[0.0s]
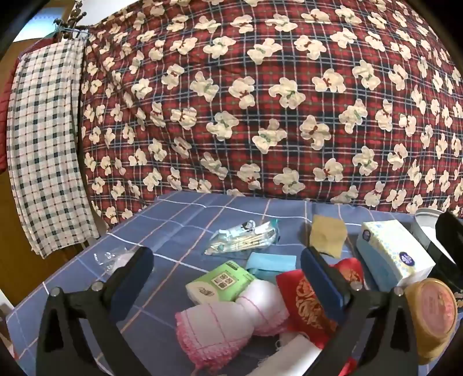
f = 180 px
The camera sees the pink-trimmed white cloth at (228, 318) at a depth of 117 mm.
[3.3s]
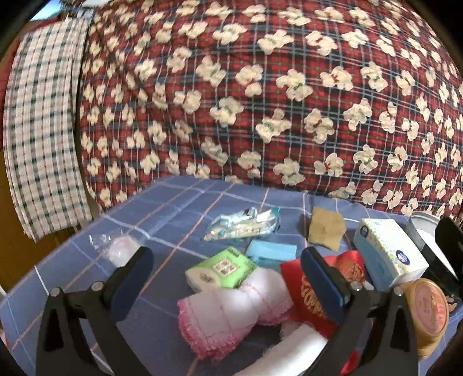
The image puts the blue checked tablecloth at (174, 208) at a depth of 332 mm.
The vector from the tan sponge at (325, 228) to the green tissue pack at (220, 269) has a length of 164 mm.
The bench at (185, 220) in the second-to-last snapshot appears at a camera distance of 354 mm.
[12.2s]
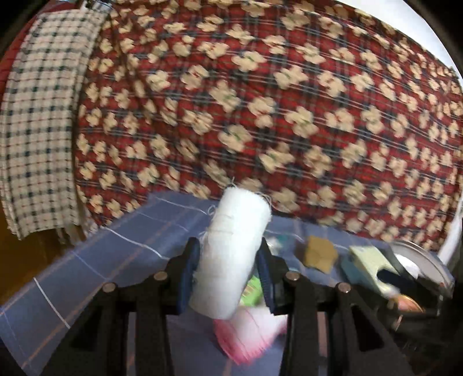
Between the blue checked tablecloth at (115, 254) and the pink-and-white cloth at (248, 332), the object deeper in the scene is the blue checked tablecloth.
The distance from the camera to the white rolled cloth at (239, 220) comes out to 104 mm.
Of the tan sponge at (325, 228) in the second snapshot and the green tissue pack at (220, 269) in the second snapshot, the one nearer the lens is the green tissue pack.
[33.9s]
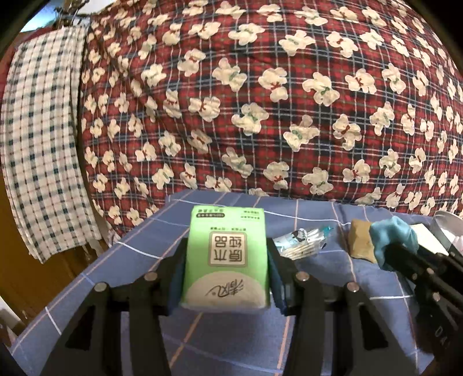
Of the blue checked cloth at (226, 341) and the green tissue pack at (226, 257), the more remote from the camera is the blue checked cloth.
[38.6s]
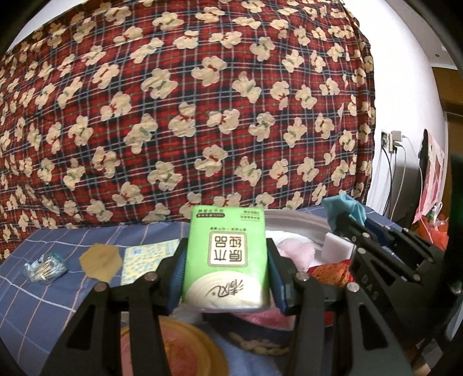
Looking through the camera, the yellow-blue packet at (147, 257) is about 220 mm away.
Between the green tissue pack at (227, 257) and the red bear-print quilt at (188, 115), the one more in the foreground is the green tissue pack.
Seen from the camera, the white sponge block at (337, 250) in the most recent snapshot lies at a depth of 239 mm.
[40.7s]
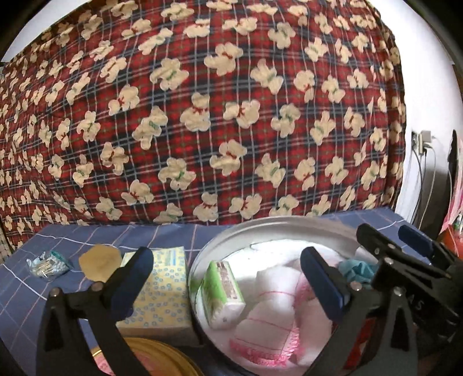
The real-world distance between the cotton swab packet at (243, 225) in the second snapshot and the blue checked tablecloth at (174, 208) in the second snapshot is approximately 157 mm.
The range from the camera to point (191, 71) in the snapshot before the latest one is 301 mm.
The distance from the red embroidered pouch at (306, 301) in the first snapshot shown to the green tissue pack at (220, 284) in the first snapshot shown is 95 mm.
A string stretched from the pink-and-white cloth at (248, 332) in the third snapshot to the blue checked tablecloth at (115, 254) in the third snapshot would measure 222 mm.
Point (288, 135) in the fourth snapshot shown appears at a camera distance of 331 mm.
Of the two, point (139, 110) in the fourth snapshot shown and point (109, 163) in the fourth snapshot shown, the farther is point (109, 163) in the fourth snapshot shown.
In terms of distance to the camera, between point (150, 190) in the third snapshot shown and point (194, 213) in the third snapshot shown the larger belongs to point (150, 190) in the third snapshot shown.
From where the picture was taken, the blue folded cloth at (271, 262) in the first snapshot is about 210 mm away.
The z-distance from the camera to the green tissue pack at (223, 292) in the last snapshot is 152 mm.
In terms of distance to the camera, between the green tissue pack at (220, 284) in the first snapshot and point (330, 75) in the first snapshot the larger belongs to point (330, 75) in the first snapshot.
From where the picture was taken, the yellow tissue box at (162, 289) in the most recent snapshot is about 159 mm away.
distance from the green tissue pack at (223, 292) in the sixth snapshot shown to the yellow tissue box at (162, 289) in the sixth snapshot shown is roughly 64 mm
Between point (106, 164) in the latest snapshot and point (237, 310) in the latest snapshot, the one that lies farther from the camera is point (106, 164) in the latest snapshot.
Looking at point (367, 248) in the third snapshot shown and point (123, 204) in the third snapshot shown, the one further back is point (123, 204) in the third snapshot shown.
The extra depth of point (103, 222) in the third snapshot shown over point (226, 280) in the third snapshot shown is 514 mm.
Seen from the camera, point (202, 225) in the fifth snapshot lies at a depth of 109 mm.
